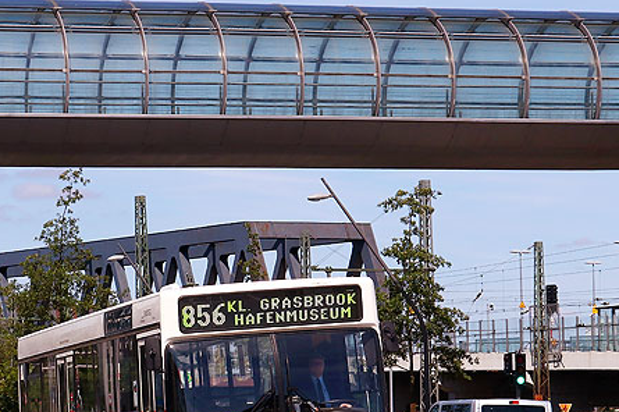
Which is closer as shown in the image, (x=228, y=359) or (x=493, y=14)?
(x=228, y=359)

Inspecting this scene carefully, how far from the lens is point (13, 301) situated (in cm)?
6242

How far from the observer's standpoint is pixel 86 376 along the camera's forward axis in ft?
70.2

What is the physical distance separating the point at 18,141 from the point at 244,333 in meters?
22.6

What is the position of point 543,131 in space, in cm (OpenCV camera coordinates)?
(566, -179, 4215)

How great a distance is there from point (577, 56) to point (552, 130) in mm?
1967

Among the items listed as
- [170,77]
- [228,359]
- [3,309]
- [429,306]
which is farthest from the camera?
[3,309]

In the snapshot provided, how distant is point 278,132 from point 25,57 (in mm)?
6150

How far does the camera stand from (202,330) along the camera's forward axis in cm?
1816

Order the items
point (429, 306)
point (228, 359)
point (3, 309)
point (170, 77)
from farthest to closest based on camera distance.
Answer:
1. point (3, 309)
2. point (429, 306)
3. point (170, 77)
4. point (228, 359)

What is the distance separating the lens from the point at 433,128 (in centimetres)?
4112

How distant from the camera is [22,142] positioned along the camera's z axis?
3990 cm

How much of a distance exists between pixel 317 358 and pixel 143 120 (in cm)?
2171

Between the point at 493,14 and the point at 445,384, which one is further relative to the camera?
the point at 445,384

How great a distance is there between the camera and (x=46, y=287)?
60.2 metres

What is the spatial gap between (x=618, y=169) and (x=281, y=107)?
11052mm

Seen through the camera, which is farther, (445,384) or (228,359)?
(445,384)

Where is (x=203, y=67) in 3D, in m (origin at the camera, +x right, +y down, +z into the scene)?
(-2.46, -3.21, 39.97)

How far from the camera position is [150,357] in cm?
1834

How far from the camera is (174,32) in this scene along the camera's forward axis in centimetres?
4010

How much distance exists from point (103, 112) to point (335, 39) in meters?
5.89

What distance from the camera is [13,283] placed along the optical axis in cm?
6558

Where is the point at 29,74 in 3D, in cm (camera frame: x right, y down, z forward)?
(-640, -301, 3917)
